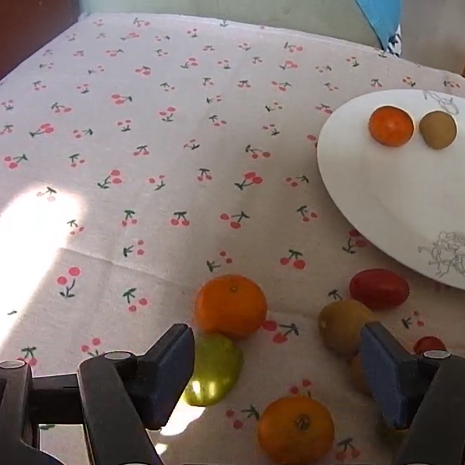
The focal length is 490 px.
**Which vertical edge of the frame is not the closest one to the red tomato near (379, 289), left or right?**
left

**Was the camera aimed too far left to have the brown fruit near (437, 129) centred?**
yes

